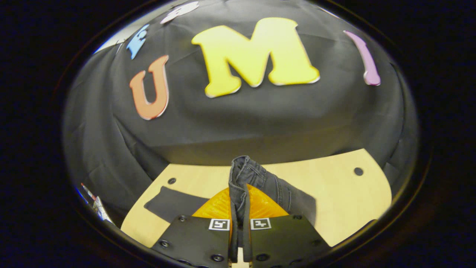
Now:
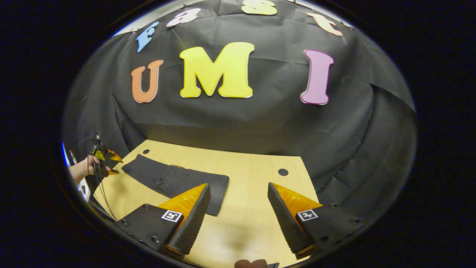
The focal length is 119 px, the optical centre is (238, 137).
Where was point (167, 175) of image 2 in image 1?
hidden
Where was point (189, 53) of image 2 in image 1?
[207, 35]
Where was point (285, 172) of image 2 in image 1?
[360, 171]
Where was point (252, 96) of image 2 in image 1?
[319, 80]
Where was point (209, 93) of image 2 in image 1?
[256, 83]
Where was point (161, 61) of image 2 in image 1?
[166, 56]
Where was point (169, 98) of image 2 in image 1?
[190, 102]
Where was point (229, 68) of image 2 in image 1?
[277, 44]
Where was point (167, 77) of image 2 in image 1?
[180, 75]
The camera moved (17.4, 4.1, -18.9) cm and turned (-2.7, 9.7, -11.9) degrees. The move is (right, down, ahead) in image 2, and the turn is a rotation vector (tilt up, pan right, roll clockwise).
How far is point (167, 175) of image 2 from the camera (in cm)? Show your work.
In image 1: hidden, so can't triangulate
Estimated depth ~ 47.0 cm
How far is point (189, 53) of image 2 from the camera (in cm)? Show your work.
In image 1: (207, 35)
Lens distortion: too large to triangulate
Estimated depth ~ 40.3 cm
